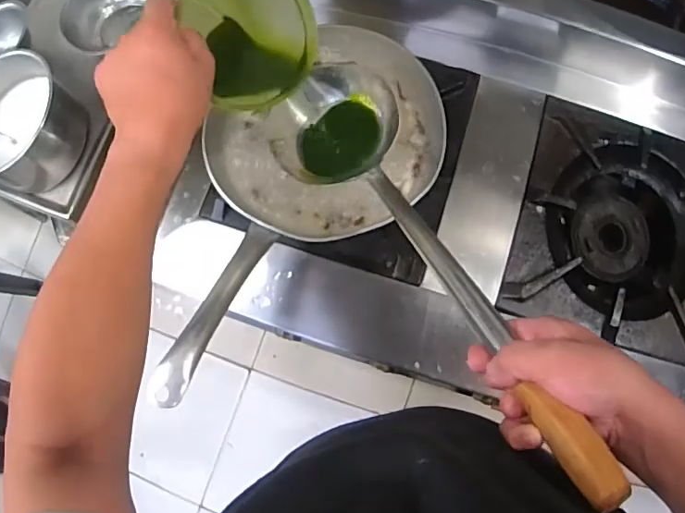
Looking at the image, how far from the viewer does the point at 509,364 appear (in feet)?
1.152

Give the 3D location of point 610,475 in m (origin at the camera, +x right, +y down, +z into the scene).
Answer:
(0.156, 0.129, 0.289)

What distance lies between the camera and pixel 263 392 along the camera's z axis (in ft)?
4.920

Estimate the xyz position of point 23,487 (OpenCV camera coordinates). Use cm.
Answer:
(-18.4, 14.0, 27.7)

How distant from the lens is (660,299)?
678 millimetres

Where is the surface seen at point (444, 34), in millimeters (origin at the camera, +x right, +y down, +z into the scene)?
(168, -355, 858)

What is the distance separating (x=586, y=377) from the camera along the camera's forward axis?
1.071ft

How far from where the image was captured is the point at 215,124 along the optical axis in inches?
26.93

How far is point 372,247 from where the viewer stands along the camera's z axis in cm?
70.5

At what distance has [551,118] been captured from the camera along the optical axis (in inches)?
28.72

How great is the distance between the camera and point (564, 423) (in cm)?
32.1

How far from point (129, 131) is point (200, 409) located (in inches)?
49.40

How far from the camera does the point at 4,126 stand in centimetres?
69.6
